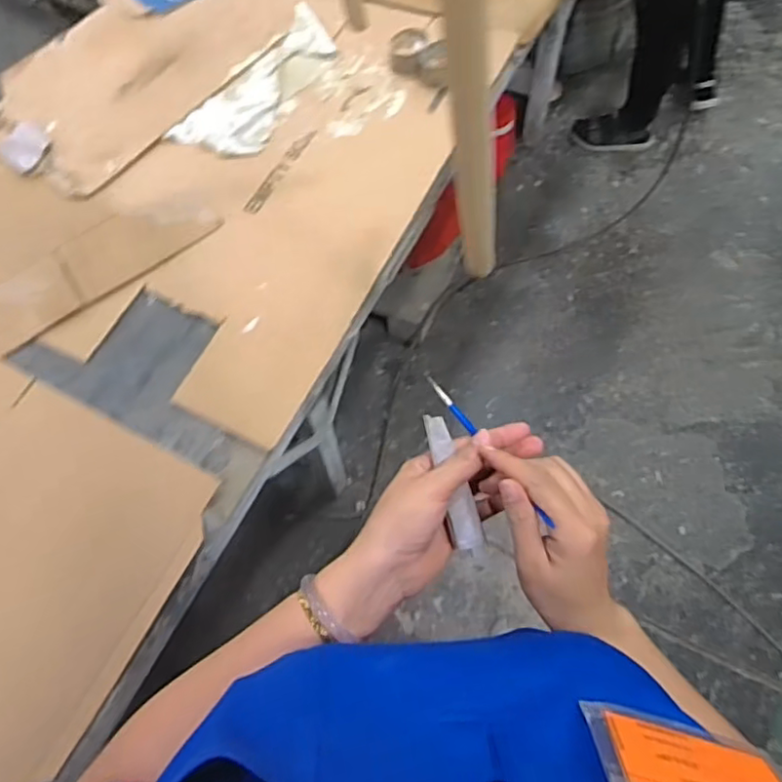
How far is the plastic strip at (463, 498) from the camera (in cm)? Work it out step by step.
Edges: (437, 415), (471, 552)
Real size ≈ 10.9 cm
Size in the image = √((471 − 437)² + (552 − 415)²) = 141 px
Focal length ≈ 620 px
Depth = focal length × real size ÷ size in the image = 620 × 10.9 ÷ 141 = 47.9 cm
